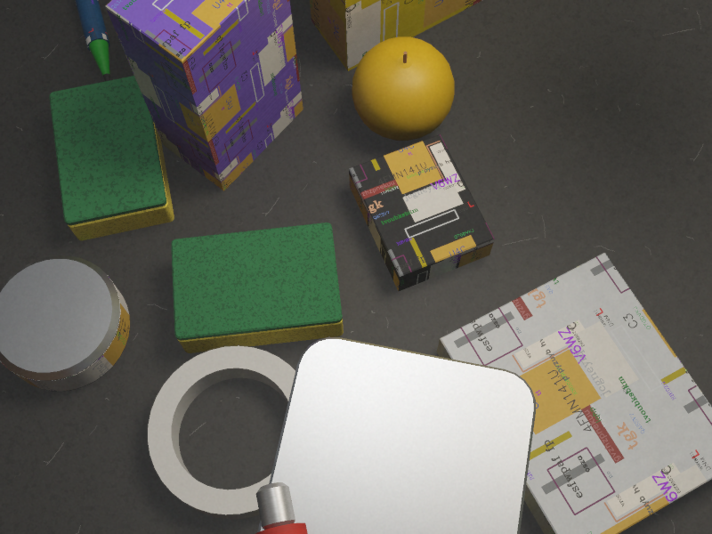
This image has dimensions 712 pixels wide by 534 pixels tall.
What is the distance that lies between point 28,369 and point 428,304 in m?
0.262

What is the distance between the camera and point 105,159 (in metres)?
0.627

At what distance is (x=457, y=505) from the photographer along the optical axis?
0.977ft

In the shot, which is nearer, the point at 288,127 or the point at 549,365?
the point at 549,365

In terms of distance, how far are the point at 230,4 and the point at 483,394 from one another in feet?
1.002

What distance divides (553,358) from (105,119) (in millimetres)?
346

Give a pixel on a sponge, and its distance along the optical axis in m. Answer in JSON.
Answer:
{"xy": [255, 287], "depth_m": 0.587}

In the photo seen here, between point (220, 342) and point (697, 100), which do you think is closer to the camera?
point (220, 342)

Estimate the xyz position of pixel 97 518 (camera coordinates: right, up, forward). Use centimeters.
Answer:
(-16.1, -15.7, 56.8)

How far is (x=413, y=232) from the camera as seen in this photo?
60.7 centimetres

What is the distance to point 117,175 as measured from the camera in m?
0.622

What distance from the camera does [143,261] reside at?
24.93 inches

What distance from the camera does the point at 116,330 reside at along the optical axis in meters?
0.582

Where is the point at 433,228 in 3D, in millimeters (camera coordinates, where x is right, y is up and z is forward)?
(52, 26, 608)

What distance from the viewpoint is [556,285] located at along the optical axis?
59.0 cm

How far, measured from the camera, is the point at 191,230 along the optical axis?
2.106 feet

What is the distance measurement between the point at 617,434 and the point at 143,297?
0.322 meters

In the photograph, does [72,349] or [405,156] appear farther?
[405,156]
